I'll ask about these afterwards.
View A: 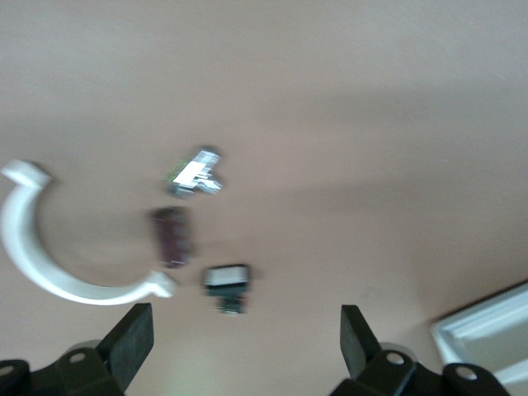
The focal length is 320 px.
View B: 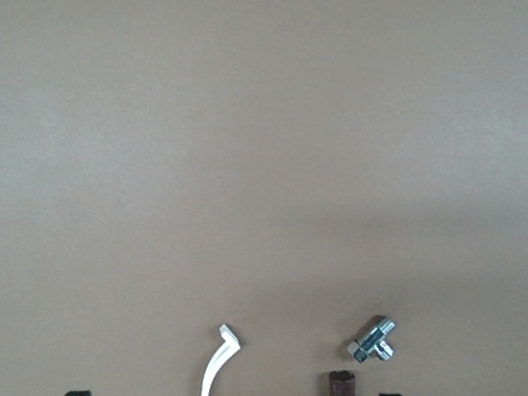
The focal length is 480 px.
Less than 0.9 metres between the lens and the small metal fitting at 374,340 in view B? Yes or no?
Yes
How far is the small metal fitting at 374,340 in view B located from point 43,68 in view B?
Just about 0.459 metres.
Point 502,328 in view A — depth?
0.413 metres.
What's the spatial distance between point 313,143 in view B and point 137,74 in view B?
roughly 0.200 metres
